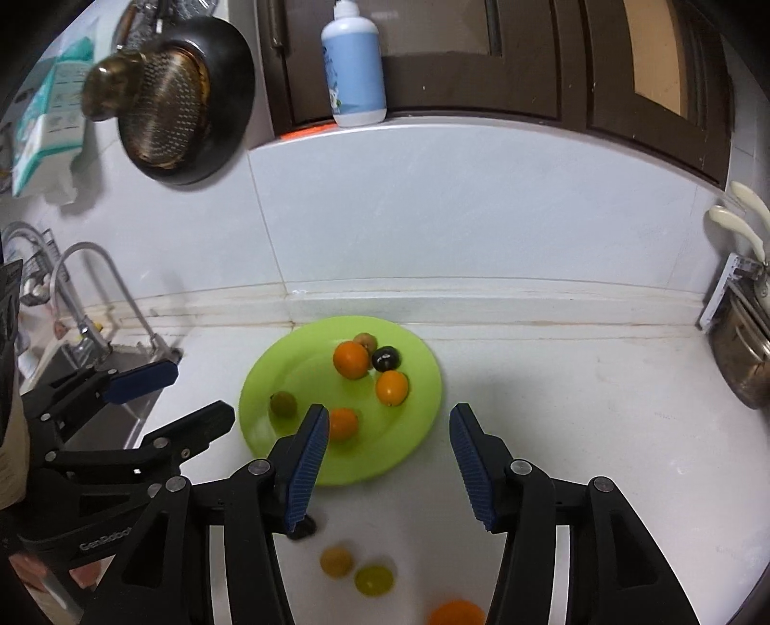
Prompt: Suppose the robot is aiming for the faucet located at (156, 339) but is positioned above the orange located at (351, 356) by mistake. To fix this, should it move left or right?
(A) right
(B) left
Response: B

Prompt: Suppose a camera move to centre the faucet is too large. Which side of centre will the faucet end up on, left or right?
(A) left
(B) right
Response: B

